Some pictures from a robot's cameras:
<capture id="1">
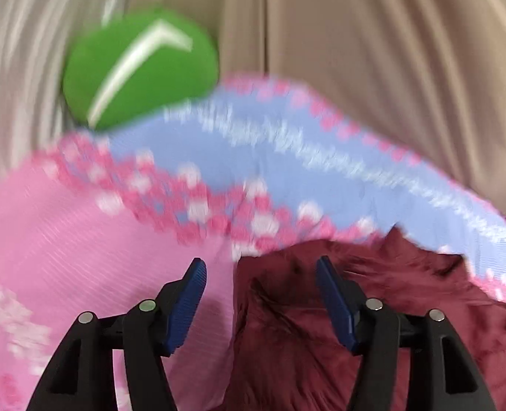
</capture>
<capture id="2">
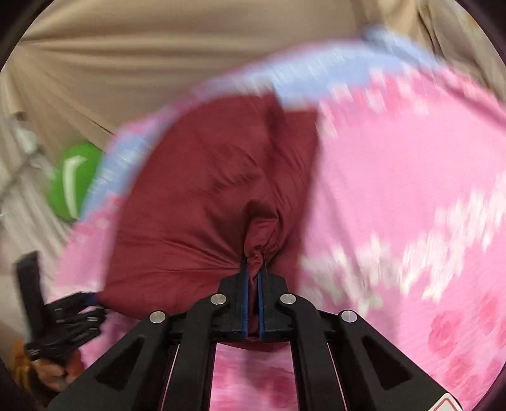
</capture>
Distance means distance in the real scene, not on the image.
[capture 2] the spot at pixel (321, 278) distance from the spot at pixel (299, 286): 20 millimeters.
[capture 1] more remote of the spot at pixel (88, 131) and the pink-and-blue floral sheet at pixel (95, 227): The spot at pixel (88, 131).
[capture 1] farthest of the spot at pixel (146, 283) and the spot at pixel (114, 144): The spot at pixel (114, 144).
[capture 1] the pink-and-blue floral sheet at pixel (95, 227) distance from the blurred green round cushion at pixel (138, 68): 334 millimeters.
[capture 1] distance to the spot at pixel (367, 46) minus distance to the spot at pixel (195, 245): 103 millimeters.
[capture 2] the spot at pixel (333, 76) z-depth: 322 millimeters.
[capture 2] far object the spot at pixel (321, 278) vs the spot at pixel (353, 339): The spot at pixel (321, 278).
